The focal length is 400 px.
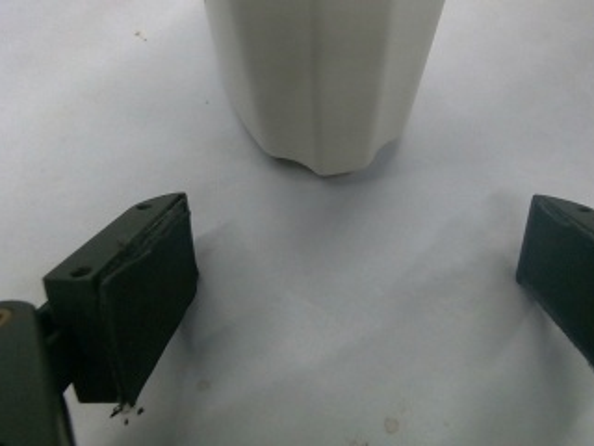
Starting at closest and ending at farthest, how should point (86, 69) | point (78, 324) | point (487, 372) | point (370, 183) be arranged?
1. point (78, 324)
2. point (487, 372)
3. point (370, 183)
4. point (86, 69)

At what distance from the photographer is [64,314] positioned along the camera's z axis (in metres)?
0.07

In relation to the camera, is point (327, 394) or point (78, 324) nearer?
point (78, 324)

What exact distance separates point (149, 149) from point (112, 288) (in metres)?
0.07

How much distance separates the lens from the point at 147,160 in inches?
4.68

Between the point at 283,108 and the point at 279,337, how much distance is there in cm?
5.3

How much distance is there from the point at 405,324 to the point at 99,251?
6.8 centimetres

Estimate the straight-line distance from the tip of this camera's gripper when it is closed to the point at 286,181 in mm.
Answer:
30

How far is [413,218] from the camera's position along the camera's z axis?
0.11 m

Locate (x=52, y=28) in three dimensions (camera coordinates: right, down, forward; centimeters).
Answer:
(-8.2, -6.5, 14.2)

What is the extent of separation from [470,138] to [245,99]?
0.07 metres

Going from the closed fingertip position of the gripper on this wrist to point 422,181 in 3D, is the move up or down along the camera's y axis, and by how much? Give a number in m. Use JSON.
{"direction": "up", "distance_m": 0.019}

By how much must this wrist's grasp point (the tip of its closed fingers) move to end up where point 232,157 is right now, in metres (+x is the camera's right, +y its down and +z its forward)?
(-0.038, -0.026, 0.006)

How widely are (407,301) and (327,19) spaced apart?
66mm

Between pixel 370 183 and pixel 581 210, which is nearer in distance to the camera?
pixel 581 210

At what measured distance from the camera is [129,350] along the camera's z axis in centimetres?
6.9

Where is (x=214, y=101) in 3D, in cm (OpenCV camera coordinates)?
(-2.5, -3.7, 12.7)

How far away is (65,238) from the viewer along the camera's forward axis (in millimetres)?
110

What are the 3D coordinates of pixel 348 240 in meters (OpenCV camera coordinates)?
(0.014, 0.005, 0.106)

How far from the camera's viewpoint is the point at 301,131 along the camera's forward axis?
95 mm

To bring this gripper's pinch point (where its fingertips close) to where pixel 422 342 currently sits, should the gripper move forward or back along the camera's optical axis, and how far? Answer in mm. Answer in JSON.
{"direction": "back", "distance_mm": 18}

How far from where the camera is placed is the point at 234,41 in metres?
0.08

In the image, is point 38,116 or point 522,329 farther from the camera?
point 38,116

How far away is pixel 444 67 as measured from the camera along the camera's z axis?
12.8 cm

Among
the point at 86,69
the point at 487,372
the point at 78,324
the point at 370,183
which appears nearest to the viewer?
the point at 78,324

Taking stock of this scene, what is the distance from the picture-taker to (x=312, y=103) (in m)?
0.09

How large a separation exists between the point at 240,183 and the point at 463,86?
77 millimetres
